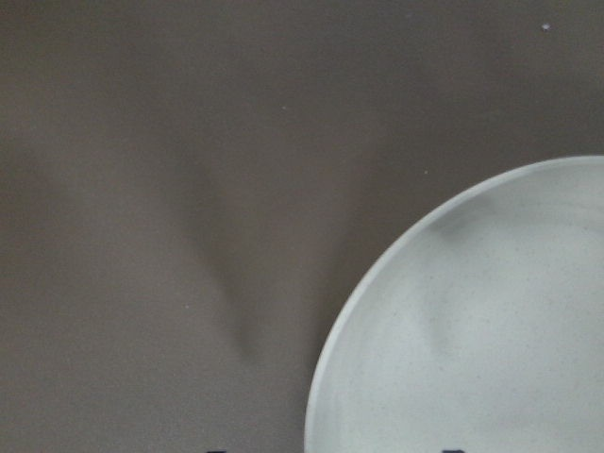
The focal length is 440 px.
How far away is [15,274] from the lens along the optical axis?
0.17 m

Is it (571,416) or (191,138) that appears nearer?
(191,138)

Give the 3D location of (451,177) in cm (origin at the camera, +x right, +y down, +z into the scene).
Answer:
(6.0, -2.1, 17.6)

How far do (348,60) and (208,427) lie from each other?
0.16 metres

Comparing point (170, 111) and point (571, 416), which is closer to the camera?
point (170, 111)

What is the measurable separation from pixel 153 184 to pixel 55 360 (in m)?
0.08

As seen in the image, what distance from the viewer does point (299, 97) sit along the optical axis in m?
0.17

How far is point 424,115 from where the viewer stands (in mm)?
172

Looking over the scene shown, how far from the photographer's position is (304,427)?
0.18 metres

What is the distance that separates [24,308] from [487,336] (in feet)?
0.60

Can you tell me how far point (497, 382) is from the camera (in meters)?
0.18

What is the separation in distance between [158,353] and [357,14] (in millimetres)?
151

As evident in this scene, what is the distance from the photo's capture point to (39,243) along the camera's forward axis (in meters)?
0.16

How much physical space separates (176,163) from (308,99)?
55mm

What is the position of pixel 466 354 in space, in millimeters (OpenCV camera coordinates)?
(68, 52, 181)

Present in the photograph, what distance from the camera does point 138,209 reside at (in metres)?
0.17

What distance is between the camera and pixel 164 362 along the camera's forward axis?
17.5 cm

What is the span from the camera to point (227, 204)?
0.17 meters

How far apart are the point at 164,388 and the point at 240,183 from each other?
0.09 metres

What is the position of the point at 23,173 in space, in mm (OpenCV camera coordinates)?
(-102, -20, 160)
